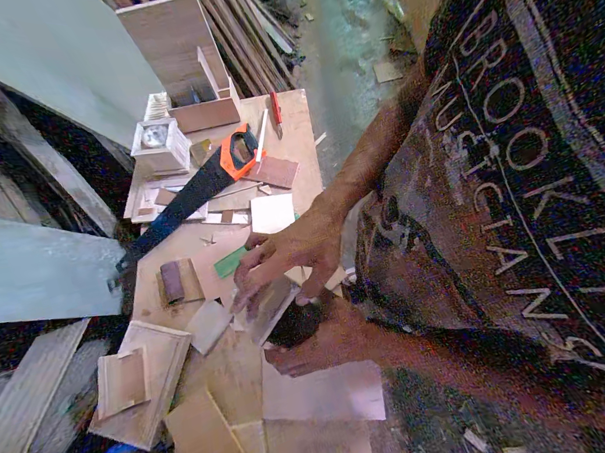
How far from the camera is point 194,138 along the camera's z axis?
31.65 inches

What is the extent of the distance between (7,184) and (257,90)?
1.341 metres

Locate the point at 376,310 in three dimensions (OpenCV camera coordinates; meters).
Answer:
(0.094, 0.107, 0.324)

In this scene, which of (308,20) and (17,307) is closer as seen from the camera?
(17,307)

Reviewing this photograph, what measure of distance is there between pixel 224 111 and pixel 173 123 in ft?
0.499

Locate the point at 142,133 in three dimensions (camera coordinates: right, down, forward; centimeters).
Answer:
(-44.7, -26.1, 71.7)

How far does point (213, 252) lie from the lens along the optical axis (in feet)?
2.222

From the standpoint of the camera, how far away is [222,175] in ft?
2.392

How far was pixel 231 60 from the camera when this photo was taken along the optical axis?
1430mm

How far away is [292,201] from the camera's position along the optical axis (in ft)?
2.353

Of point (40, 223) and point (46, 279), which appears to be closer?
point (46, 279)

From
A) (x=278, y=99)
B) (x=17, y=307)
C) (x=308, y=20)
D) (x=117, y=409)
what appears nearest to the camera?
(x=117, y=409)

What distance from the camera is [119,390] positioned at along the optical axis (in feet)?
1.674

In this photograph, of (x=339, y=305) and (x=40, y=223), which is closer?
(x=339, y=305)

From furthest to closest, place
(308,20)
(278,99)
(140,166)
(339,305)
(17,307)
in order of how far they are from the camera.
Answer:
(308,20)
(278,99)
(140,166)
(17,307)
(339,305)

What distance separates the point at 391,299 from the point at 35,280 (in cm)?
79.1

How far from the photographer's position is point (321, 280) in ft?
1.124

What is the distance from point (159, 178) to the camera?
30.04 inches

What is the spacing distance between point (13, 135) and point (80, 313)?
0.493 metres

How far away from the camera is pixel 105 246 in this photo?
71.5cm

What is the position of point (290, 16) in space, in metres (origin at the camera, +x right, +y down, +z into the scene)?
(-0.092, -1.665, 2.029)

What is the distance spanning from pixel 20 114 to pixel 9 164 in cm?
13.9

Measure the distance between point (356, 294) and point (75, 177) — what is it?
3.075 feet
